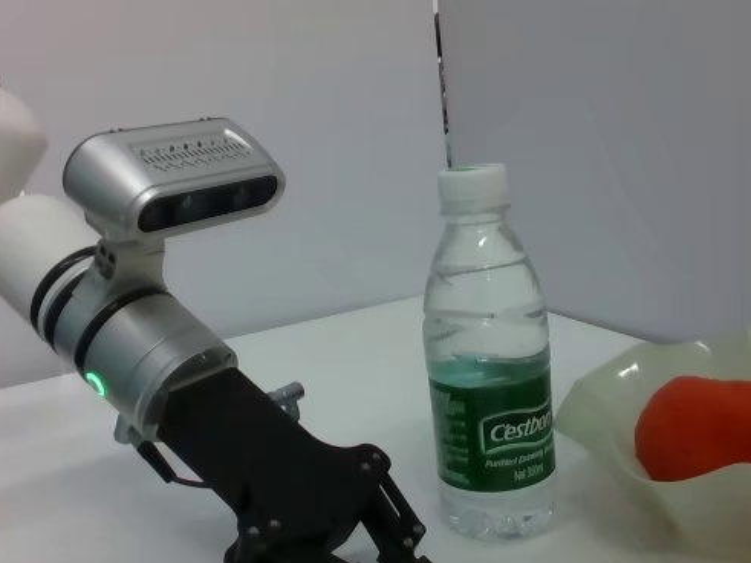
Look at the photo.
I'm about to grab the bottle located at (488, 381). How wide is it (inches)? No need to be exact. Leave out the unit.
2
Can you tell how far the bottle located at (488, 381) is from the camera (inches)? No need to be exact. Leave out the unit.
17
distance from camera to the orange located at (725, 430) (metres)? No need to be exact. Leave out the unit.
0.42
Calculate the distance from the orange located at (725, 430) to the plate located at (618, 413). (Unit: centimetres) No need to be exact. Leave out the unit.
8
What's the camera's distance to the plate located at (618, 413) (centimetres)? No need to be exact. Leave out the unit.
50
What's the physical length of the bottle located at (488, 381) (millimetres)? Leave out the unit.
176
